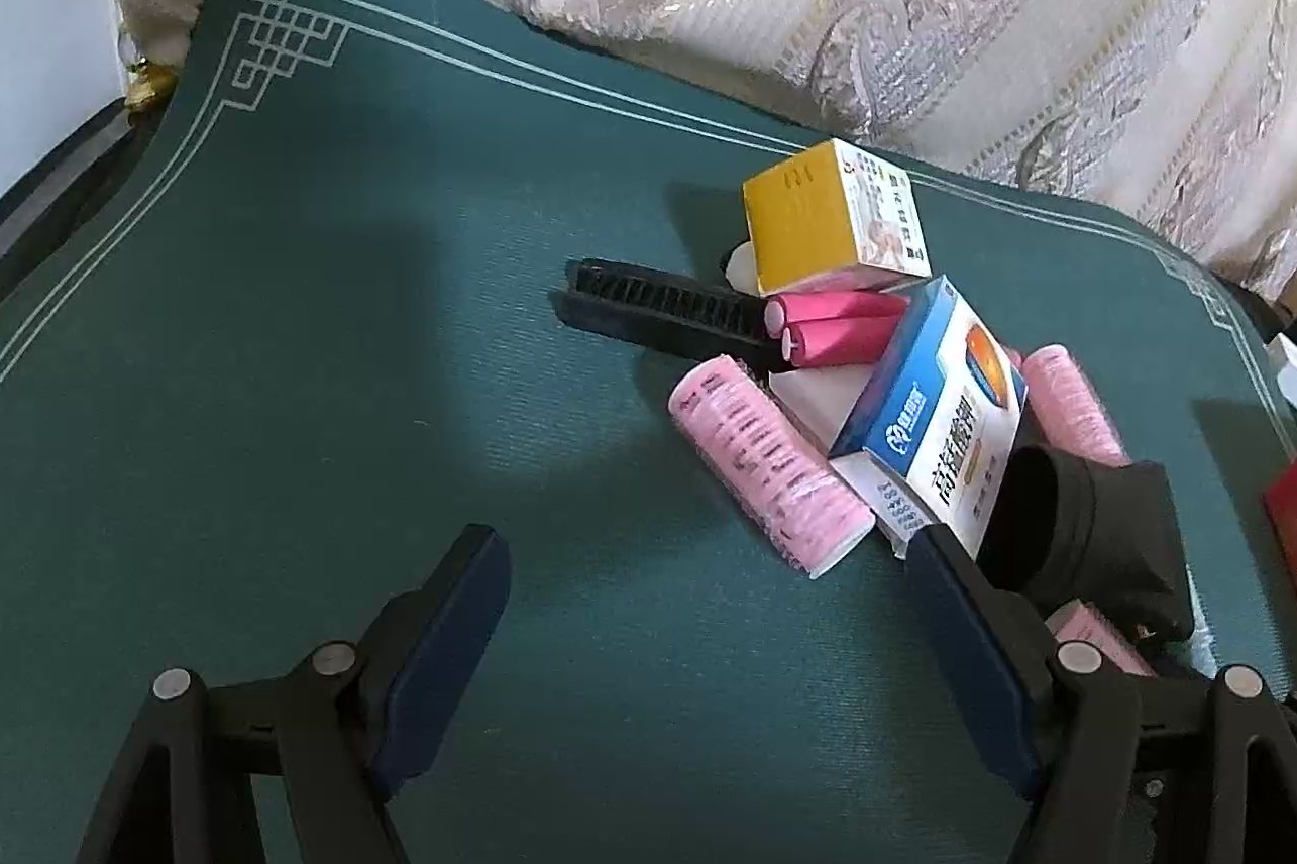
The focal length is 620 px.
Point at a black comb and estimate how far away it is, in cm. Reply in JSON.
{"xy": [654, 308], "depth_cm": 21.7}
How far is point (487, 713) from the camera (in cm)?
12.8
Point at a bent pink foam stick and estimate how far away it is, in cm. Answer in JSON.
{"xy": [788, 308], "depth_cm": 20.9}
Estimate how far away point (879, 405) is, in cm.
16.1
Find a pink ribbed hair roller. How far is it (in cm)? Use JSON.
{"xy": [749, 445], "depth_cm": 17.4}
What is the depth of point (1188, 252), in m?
0.438
